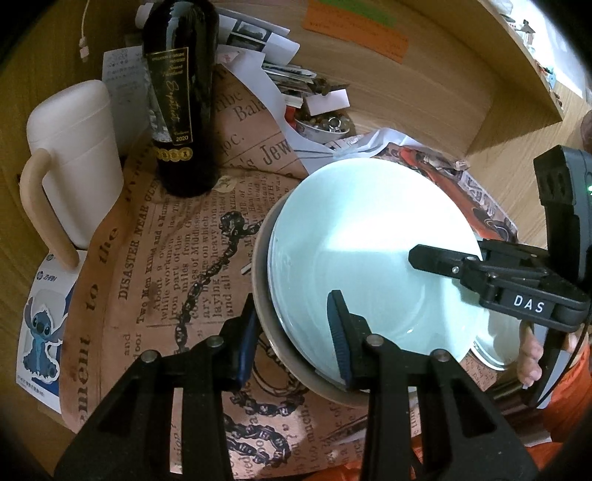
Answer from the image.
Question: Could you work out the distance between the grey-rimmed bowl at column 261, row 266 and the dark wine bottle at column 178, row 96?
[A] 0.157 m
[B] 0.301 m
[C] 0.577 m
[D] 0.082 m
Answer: A

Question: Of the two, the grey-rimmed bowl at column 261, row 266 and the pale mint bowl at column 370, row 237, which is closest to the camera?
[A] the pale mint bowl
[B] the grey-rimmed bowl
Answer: B

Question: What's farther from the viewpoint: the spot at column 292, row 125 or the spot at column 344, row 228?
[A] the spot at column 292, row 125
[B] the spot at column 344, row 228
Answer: A

